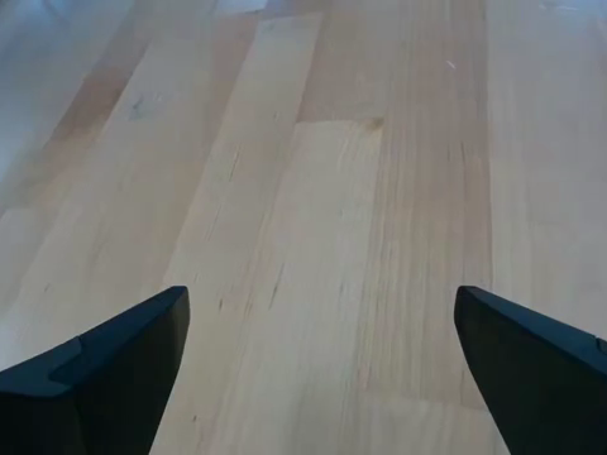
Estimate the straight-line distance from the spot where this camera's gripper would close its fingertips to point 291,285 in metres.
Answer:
0.063

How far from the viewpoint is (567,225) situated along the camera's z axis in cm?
15.5

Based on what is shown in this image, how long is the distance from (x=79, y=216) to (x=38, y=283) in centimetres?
4.3

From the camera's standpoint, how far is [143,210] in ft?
0.714

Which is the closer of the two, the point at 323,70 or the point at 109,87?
the point at 323,70

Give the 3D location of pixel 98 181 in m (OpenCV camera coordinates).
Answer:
(-0.125, -0.028, 0.241)

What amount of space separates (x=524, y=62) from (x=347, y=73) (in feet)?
0.282

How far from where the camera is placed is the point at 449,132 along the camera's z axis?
0.191 m

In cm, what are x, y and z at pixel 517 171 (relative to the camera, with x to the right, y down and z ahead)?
(8.7, -2.3, 17.2)

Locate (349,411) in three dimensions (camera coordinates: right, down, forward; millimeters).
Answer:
(16, 64, 141)

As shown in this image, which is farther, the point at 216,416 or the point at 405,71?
the point at 405,71

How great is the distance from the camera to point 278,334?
162mm

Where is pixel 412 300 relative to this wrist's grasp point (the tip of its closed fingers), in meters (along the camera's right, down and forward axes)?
(0.037, 0.007, 0.046)

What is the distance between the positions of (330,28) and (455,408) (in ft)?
0.725

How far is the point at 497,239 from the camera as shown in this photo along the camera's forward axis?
15.9cm

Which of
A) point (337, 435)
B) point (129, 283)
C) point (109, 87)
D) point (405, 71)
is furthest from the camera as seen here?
point (109, 87)

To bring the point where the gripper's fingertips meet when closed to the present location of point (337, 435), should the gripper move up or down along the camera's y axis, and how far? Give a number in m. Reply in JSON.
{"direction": "down", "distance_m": 0.050}

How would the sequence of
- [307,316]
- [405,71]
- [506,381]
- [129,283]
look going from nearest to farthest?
[506,381], [307,316], [129,283], [405,71]

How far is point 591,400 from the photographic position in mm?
66

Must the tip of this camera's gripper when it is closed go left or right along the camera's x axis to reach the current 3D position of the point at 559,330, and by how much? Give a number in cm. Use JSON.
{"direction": "right", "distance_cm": 4.6}

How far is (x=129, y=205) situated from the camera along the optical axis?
8.76 inches

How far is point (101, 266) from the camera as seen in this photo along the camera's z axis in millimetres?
205

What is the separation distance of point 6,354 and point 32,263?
0.169 feet

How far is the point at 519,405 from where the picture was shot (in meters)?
0.083

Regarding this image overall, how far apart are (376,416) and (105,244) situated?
0.160 m

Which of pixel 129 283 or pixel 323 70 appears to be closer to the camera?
pixel 129 283

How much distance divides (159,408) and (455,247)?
0.399 feet
